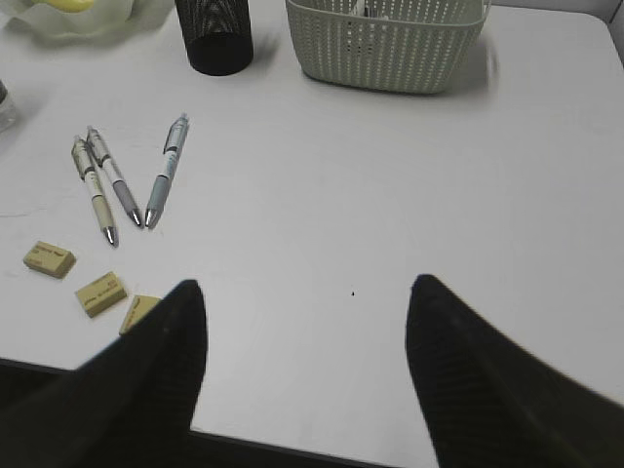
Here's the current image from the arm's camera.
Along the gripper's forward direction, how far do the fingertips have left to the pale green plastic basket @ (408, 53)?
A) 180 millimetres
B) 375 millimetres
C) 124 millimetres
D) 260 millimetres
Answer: B
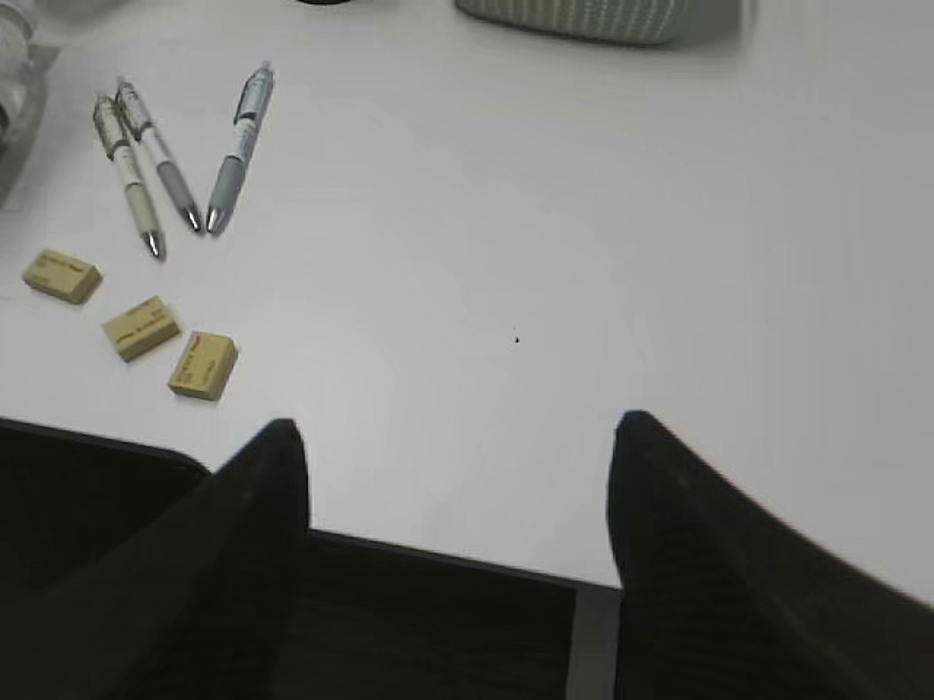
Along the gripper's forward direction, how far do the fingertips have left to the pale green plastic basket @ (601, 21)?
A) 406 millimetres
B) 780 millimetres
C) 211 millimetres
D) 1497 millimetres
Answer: A
